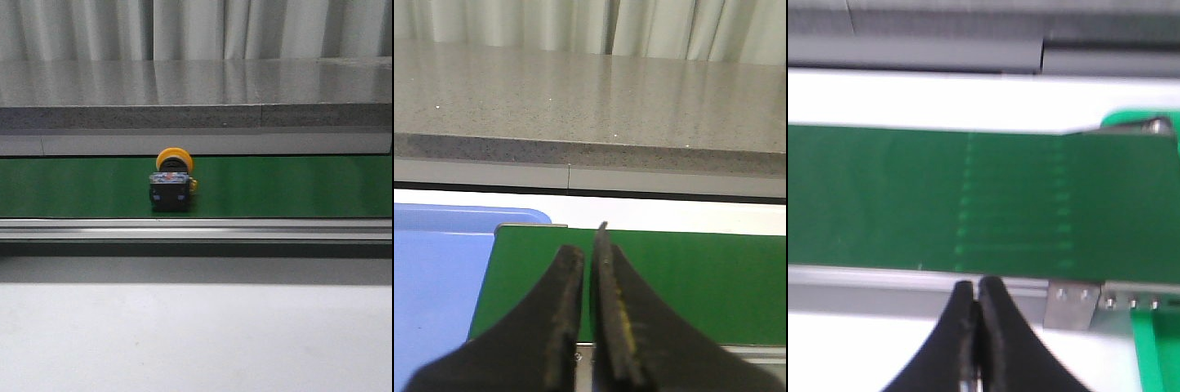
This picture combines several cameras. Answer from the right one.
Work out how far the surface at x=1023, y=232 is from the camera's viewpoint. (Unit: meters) about 0.324 m
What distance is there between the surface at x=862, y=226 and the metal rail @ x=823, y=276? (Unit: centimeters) about 4.4 cm
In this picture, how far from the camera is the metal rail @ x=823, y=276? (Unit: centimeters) about 31.2 cm
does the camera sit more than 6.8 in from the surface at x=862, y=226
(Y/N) Y
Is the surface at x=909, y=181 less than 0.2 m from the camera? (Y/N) N
